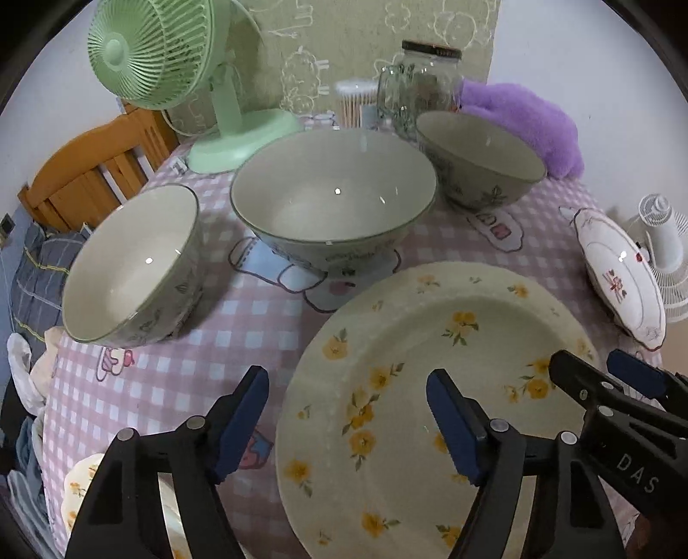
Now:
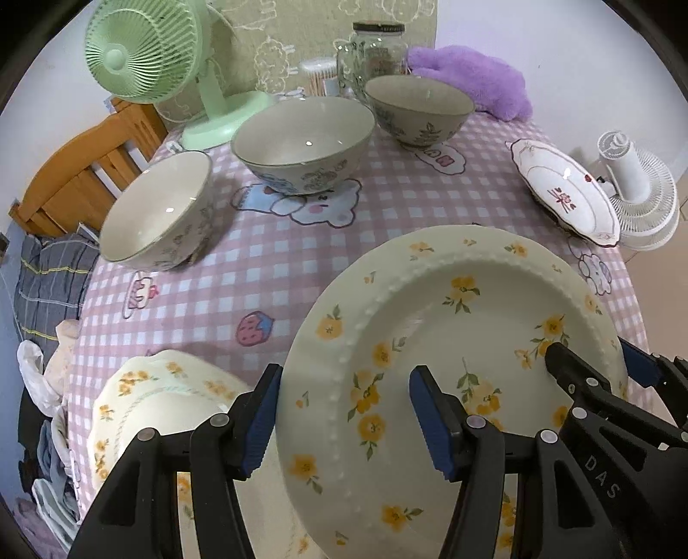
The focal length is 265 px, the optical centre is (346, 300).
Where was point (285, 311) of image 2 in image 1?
hidden
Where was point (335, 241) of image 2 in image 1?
hidden
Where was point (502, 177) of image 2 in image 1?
[559, 257]
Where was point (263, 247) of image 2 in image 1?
[264, 336]
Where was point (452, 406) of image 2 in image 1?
on the gripper
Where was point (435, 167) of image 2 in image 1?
[490, 239]
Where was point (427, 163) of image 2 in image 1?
[481, 233]
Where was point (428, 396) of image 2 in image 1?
on the gripper
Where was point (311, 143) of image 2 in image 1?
[340, 191]
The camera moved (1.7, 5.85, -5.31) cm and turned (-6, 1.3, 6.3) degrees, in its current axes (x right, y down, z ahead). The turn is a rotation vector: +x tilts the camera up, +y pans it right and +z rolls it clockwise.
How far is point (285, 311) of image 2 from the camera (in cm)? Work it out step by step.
In image 1: hidden, so can't triangulate
Depth: about 19.5 cm
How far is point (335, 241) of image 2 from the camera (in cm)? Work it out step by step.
In image 1: hidden, so can't triangulate
Depth: about 21.7 cm
